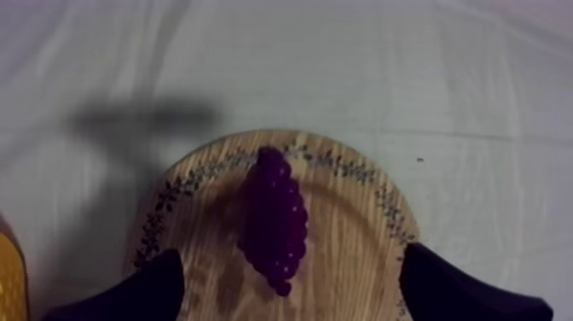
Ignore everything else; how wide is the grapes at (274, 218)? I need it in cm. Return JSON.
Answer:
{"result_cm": 7.1}
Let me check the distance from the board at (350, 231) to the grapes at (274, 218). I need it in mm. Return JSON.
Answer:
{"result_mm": 89}
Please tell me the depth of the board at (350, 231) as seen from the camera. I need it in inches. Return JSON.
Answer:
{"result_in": 14.3}
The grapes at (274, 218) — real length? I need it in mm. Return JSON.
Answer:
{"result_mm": 143}
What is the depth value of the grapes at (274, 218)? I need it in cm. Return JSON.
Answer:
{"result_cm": 34.3}
